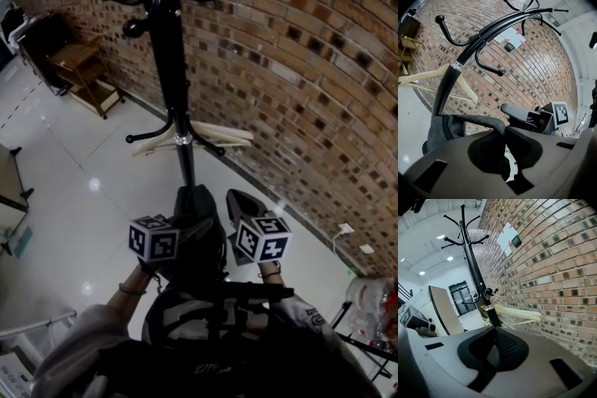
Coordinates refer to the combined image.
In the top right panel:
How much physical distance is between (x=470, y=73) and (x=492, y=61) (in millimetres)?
270

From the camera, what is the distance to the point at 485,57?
20.97 inches

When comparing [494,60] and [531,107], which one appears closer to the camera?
[494,60]

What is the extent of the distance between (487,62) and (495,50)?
16.4 cm

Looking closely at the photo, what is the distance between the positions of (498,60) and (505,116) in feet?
2.284

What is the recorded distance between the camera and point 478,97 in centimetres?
66.2

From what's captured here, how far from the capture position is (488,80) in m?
0.612

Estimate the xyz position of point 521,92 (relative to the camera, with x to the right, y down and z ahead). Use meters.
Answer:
(0.293, -0.084, 0.680)

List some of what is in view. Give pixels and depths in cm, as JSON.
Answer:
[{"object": "coat rack", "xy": [451, 83], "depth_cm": 17.0}]

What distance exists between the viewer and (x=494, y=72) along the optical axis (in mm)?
173

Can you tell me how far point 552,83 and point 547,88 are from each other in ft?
0.413

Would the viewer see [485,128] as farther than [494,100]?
Yes

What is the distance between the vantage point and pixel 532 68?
595 mm

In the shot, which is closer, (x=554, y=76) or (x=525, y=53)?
(x=525, y=53)

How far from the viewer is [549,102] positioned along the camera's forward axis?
0.763 m

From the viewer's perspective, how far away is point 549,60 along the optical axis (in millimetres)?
560

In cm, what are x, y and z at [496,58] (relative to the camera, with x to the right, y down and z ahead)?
(-1.2, -43.8, 54.3)

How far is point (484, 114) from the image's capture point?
73.3 cm
